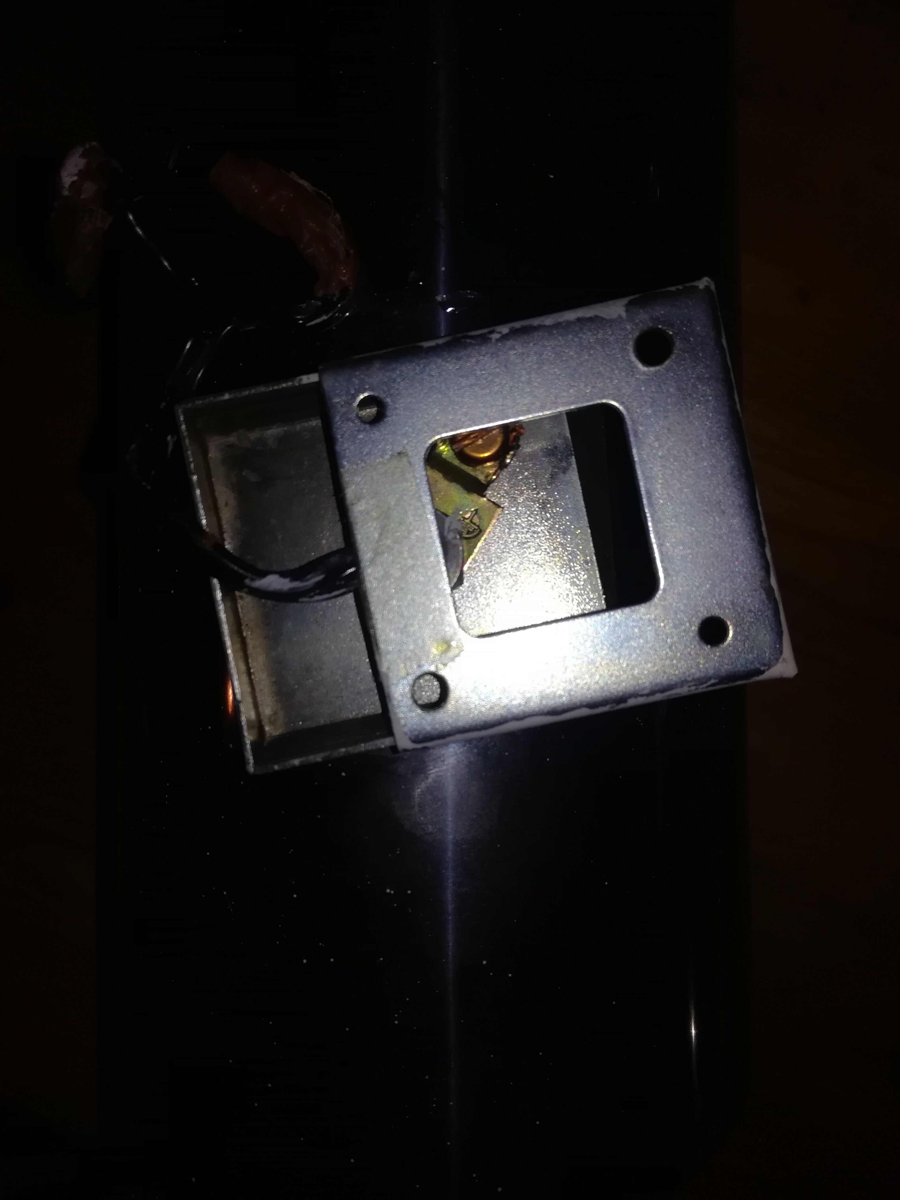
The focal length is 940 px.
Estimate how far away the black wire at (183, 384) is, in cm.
10.7
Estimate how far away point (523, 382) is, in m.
0.093
